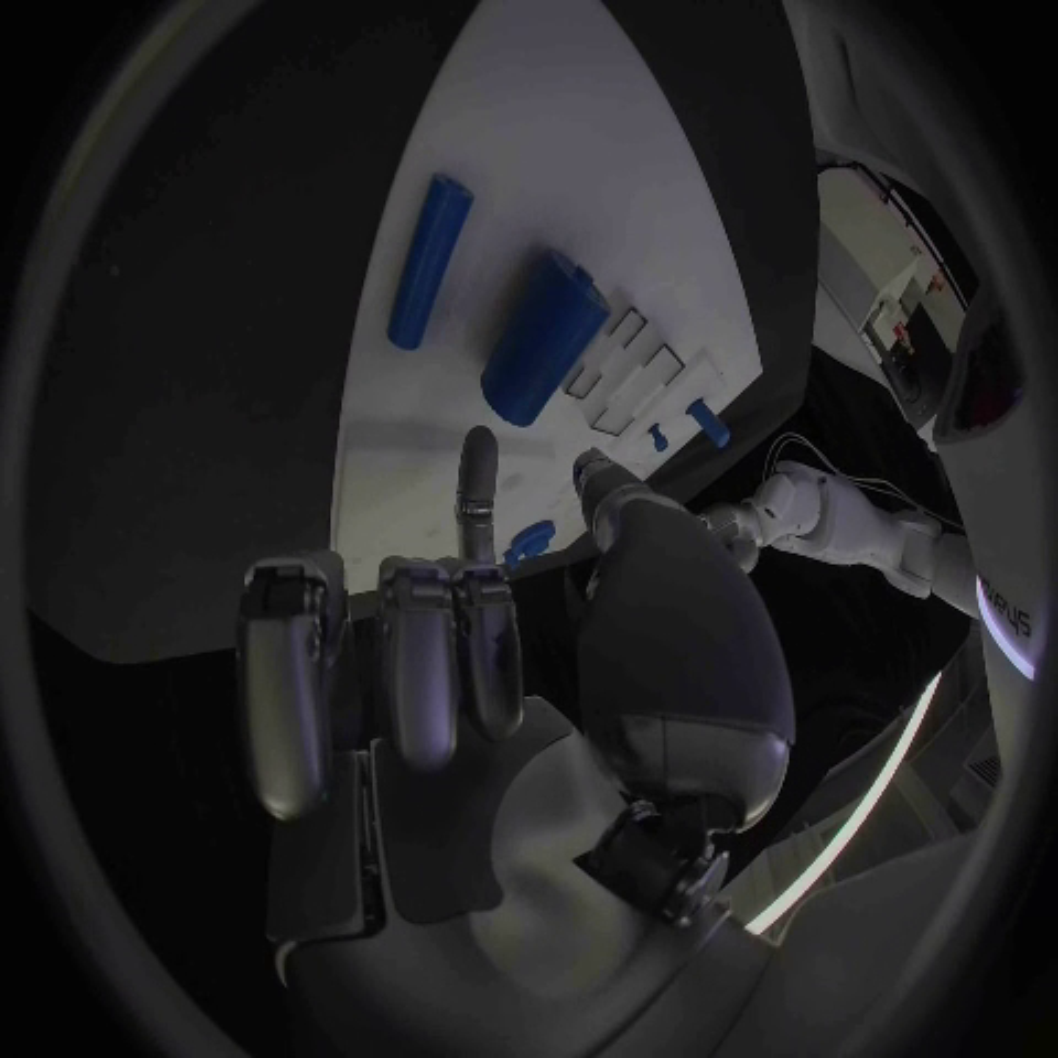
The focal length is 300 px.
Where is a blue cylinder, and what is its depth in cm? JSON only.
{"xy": [560, 309], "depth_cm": 9.7}
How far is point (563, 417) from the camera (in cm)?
20.6
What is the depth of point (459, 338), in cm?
12.3
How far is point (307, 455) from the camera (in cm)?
13.7
